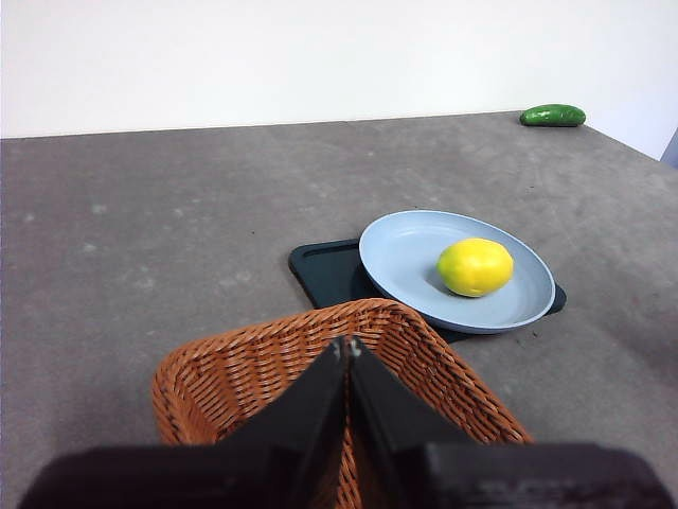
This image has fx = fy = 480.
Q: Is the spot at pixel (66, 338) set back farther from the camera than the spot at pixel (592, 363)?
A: no
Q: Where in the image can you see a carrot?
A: not visible
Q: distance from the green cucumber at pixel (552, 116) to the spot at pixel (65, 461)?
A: approximately 1095 mm
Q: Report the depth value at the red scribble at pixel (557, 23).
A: not visible
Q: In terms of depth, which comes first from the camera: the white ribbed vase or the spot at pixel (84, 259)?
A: not in this picture
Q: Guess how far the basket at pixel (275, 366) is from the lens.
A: approximately 344 mm
